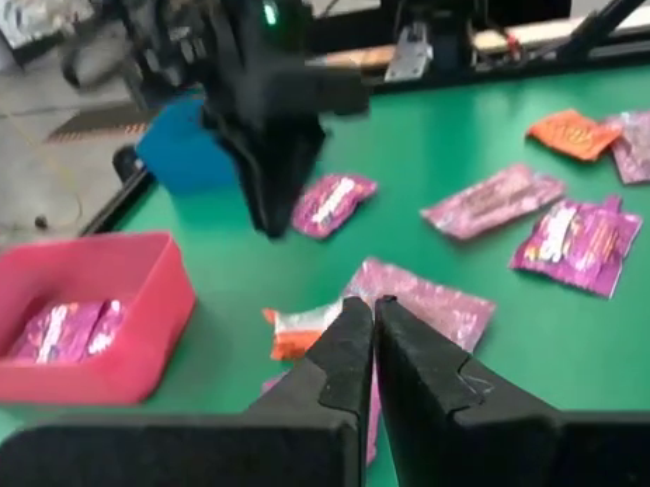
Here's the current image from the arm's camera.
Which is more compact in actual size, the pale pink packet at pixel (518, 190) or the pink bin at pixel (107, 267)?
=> pale pink packet
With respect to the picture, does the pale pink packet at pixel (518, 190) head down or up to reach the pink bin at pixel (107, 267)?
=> down
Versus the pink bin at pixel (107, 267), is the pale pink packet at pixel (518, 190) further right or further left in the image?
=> right
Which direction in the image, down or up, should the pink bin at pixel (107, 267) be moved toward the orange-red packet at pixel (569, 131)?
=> up
